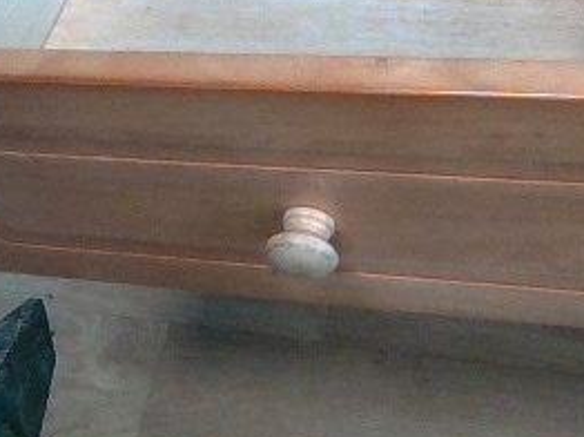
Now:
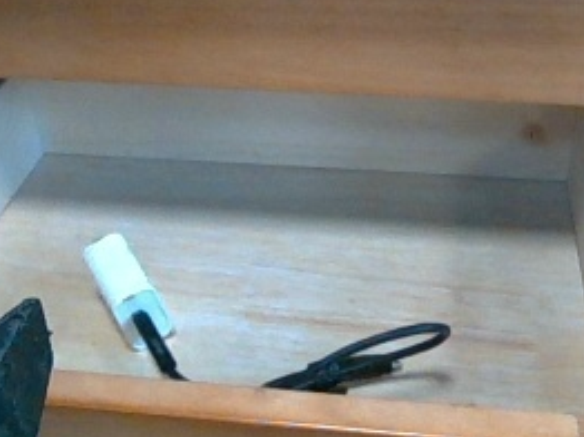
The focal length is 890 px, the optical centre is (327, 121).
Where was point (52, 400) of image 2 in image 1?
[172, 82]
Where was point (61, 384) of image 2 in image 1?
[177, 66]
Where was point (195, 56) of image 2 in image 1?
out of view
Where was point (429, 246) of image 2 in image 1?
out of view
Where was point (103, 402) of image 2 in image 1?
[222, 81]
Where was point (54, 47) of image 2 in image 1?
out of view
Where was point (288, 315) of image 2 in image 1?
out of view
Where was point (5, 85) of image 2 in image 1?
out of view
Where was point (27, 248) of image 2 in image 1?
out of view
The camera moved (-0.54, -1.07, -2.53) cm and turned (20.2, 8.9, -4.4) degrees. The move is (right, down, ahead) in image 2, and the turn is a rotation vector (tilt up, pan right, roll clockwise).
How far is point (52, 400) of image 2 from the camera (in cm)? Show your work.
In image 1: (172, 82)
Lens distortion: small
Corrected for the turn = (172, 82) rotated by (-20.2, -8.9, 4.4) degrees = (3, 391)
Disparity in x = 3 - 52 = -49 px
Pixels from centre = 3 - 327 = -324 px
Depth = (focal length * move right - pixels from centre * move ahead) / disparity = (890 * (-0.54) - (-324) * (-2.53)) / (-49) = (-480.6 - 819.72) / (-49) = -1300.32 / (-49) = 26.5 cm
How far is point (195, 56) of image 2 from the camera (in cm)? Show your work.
In image 1: out of view, so can't triangulate
Depth by eye ~ 41.9 cm
